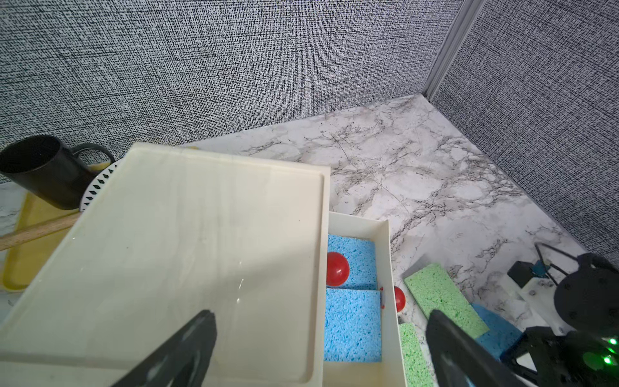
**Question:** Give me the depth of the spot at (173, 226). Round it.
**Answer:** 7 inches.

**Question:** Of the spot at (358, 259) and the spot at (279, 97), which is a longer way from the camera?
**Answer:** The spot at (279, 97).

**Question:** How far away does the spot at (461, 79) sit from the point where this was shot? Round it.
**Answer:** 26 inches.

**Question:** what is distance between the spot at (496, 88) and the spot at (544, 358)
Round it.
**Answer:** 24 inches.

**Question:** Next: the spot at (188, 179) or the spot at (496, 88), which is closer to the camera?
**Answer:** The spot at (188, 179).

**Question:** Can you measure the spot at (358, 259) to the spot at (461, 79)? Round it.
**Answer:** 27 inches.

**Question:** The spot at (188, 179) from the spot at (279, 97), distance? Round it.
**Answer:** 17 inches.

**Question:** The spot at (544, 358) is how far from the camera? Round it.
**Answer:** 9 inches.

